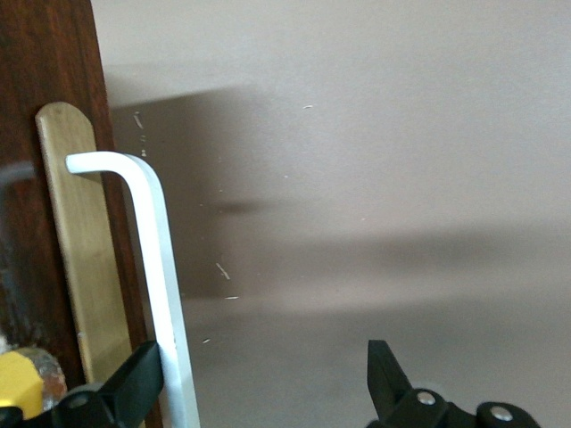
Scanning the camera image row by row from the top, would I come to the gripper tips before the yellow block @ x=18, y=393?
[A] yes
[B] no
A

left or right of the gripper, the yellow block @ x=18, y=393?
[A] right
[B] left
B

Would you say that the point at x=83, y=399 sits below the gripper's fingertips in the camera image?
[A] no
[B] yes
B

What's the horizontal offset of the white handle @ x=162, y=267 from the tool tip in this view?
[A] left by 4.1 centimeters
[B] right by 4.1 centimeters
A

